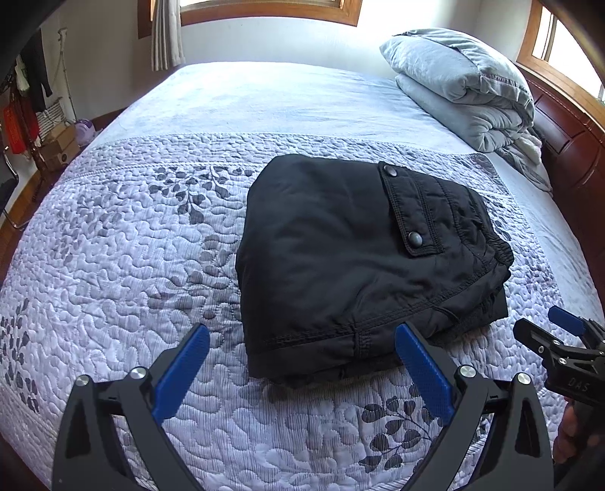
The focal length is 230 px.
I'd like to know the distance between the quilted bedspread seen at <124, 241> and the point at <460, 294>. 42.3 cm
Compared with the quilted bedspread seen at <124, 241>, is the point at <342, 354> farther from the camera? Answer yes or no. no
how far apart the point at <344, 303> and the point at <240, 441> 16.3 cm
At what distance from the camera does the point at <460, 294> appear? 19.8 cm
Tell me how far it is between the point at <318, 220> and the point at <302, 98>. 67.2 cm
